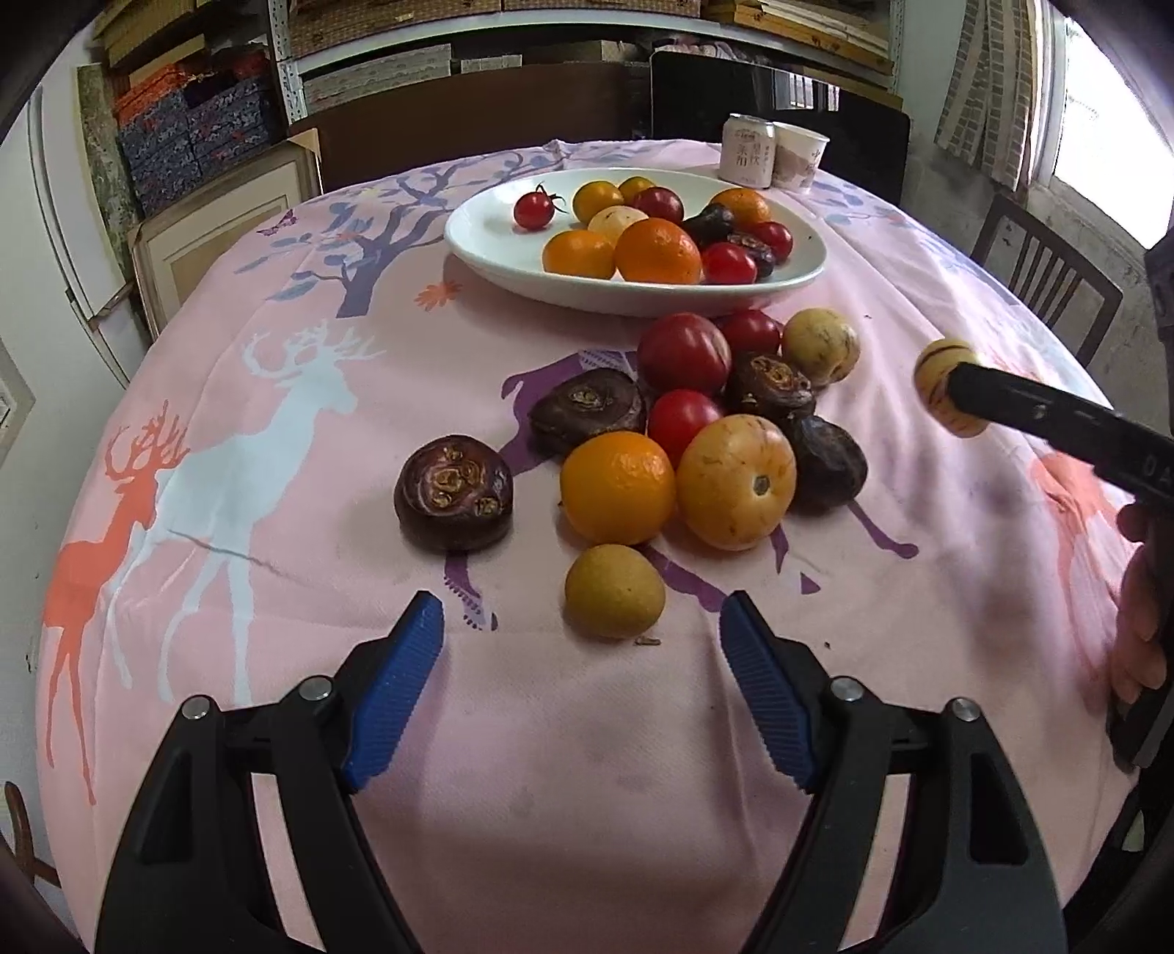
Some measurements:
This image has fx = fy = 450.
How wide do my fingers need to spread to hold the dark purple fruit at (454, 488)?
a) 1.5 centimetres b) 2.5 centimetres c) 4.0 centimetres
c) 4.0 centimetres
Which one is farther, camera-wise: the paper cup at (800, 147) or the dark purple fruit at (454, 488)?
a) the dark purple fruit b) the paper cup
b) the paper cup
How much distance separates the camera from the white plate at (483, 236)?
a) 13.7 centimetres b) 6.9 centimetres c) 27.3 centimetres
c) 27.3 centimetres
